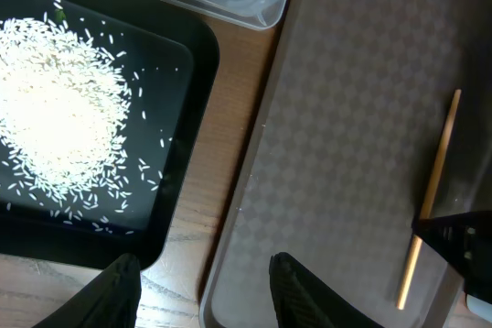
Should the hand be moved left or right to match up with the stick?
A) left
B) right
B) right

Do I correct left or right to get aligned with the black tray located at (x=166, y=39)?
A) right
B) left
B) left

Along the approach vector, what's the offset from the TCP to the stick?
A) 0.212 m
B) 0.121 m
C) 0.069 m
A) 0.212 m

